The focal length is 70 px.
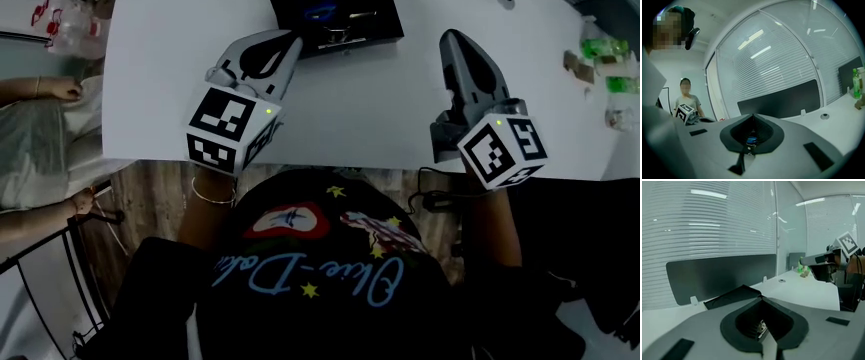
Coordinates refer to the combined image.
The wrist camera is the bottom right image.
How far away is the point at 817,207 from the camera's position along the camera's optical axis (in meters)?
0.911

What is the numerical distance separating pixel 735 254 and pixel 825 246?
5.816 ft

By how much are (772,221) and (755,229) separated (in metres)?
0.251

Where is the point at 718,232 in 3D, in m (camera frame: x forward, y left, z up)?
(0.378, 0.212, 0.217)

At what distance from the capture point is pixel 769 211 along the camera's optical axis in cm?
55.7

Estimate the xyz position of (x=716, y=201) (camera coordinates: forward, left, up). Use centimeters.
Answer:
(30.9, 23.6, 41.2)

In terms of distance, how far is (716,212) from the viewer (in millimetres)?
331

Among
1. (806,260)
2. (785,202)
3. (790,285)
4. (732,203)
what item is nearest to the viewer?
(806,260)

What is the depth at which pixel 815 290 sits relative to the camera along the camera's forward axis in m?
0.441

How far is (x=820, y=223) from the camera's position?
38.81 inches

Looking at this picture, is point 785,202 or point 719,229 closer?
point 719,229

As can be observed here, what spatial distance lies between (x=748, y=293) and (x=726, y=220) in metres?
0.451

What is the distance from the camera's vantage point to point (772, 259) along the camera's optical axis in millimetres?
663

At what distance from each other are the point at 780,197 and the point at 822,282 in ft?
3.505

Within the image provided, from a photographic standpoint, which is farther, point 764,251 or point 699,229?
point 764,251

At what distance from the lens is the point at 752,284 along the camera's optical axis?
22.81 inches

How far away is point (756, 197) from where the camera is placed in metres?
0.449
